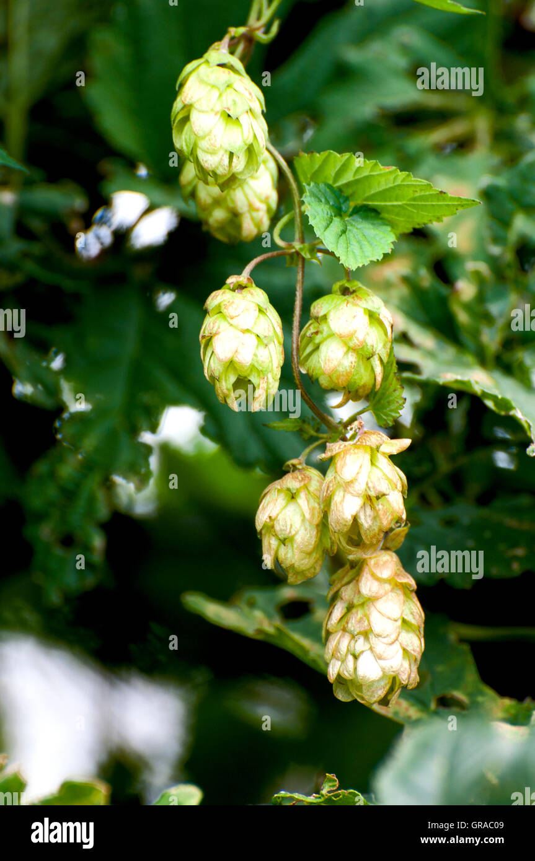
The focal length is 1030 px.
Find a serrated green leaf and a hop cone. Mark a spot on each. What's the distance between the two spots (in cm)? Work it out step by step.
Serrated green leaf: at (382, 189), depth ≈ 27.5 cm
Hop cone: at (374, 631), depth ≈ 25.6 cm
Difference in the image plane ≈ 11.5 cm
Depth difference = 27.5 - 25.6 = 1.9 cm
Distance = sqrt(difference in the image plane^2 + depth difference^2) = sqrt(11.5^2 + 1.9^2) = 11.7 cm
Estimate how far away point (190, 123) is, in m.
0.259
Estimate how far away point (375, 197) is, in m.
0.278
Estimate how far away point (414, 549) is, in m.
0.391
